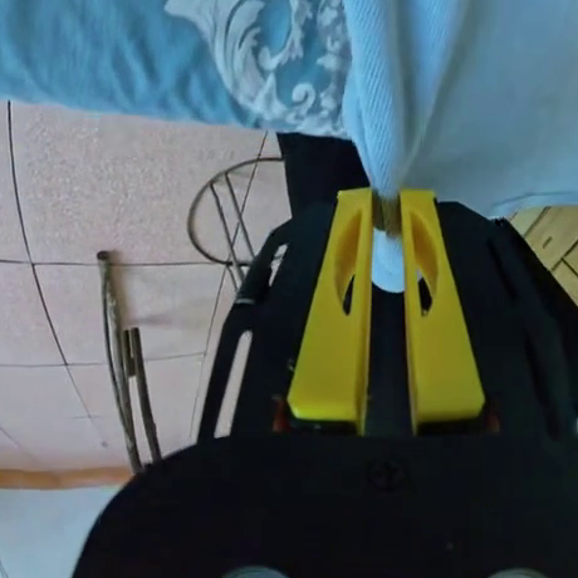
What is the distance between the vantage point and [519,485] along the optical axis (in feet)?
0.148

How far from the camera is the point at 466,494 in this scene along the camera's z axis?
0.154ft

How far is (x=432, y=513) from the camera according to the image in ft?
0.154

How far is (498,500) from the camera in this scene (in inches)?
1.77

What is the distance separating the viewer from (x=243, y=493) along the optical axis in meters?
0.055
